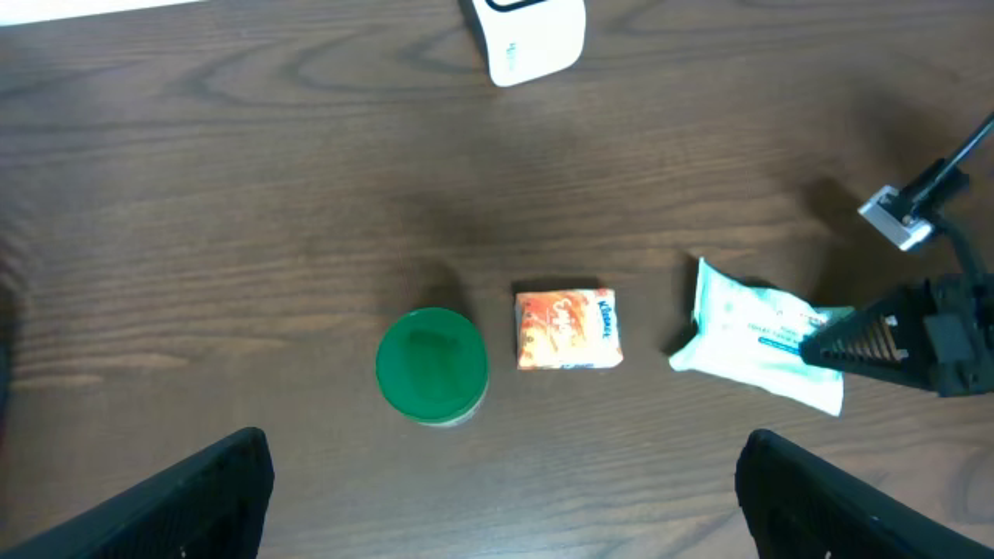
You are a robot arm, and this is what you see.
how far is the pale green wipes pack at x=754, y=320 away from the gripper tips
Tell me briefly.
My estimate: 32.4 cm.

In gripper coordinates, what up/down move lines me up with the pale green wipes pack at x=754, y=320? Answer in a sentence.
It's 11.4 cm down.

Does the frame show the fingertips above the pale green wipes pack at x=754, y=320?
No.

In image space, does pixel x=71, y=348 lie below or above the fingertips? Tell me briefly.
Pixel x=71, y=348 appears above the fingertips in the photo.

